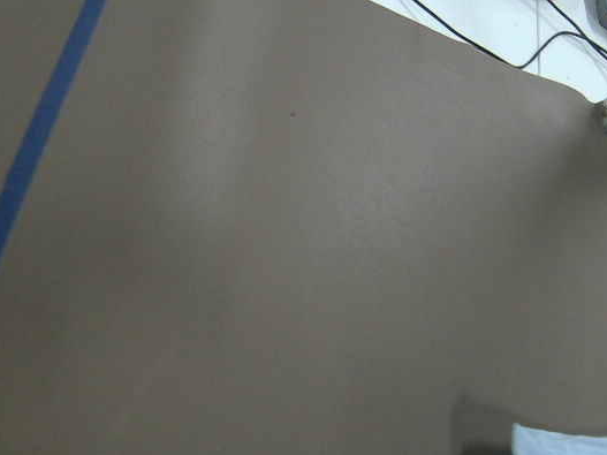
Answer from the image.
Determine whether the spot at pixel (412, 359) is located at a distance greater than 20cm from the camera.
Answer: yes
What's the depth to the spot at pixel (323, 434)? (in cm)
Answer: 29.0
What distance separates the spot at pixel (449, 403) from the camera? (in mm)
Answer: 301
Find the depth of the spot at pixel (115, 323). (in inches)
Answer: 10.9
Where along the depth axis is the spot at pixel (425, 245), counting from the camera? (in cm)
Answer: 34.3
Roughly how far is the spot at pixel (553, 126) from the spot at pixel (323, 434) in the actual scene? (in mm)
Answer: 279
